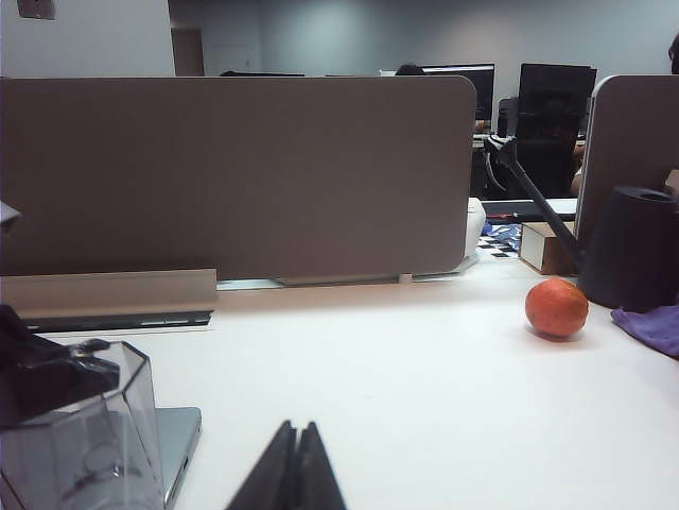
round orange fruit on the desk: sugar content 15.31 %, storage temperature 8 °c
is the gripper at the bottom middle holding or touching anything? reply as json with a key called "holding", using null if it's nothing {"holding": null}
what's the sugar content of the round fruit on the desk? the fruit's sugar content is 15.31 %.
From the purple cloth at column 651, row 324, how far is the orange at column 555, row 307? Roughly 0.152 meters in a straight line.
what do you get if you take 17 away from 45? it's 28
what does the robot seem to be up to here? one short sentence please it seems to be handling a clear container at a desk, with another gripper in view at the left.
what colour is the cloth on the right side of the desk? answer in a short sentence the cloth is purple.
